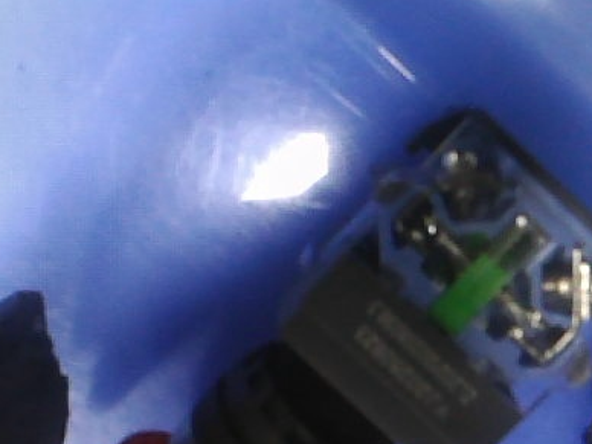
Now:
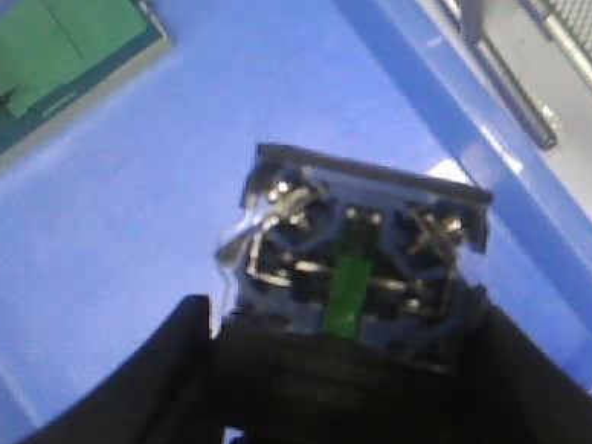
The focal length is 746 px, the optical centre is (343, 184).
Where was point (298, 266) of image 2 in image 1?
moved
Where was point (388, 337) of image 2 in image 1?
moved
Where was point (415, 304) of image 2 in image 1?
moved
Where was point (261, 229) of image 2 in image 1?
moved
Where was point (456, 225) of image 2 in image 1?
moved
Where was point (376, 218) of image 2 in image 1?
moved
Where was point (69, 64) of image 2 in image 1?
out of view
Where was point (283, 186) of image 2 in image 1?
moved
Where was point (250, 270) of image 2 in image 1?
moved
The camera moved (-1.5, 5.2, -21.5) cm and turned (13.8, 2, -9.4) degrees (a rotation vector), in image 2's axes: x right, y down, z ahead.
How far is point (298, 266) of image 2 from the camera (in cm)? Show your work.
In image 1: it moved, so can't triangulate
Estimated depth ~ 11.1 cm
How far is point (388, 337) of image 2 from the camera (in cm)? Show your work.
In image 1: it moved, so can't triangulate
Estimated depth ~ 10.9 cm
